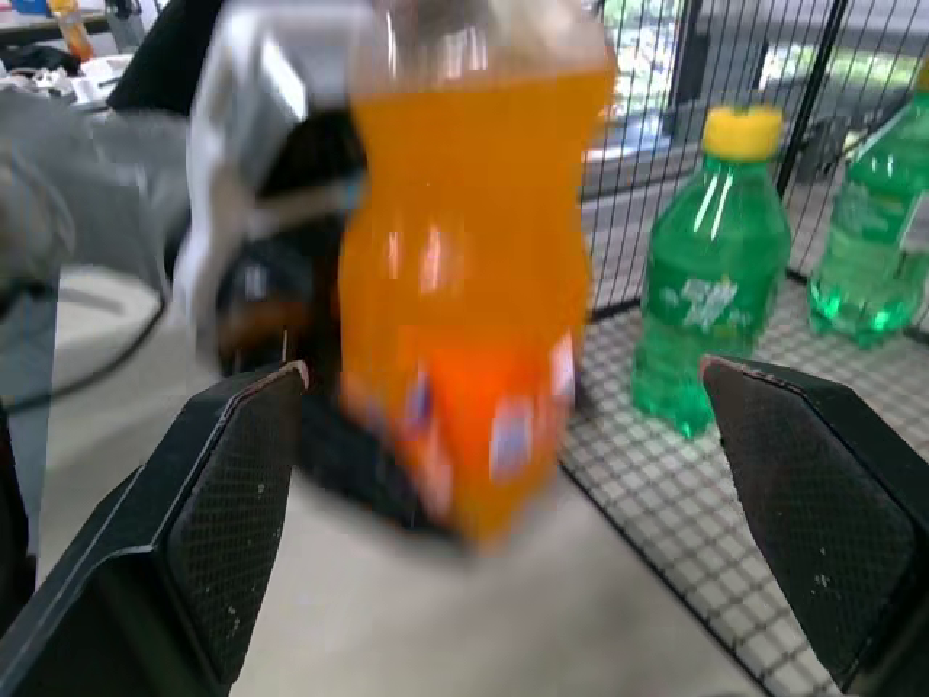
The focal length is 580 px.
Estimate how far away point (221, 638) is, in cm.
6.5
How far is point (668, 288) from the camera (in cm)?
26.6
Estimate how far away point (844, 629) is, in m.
0.066
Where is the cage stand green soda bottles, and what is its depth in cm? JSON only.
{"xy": [711, 276], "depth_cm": 25.1}
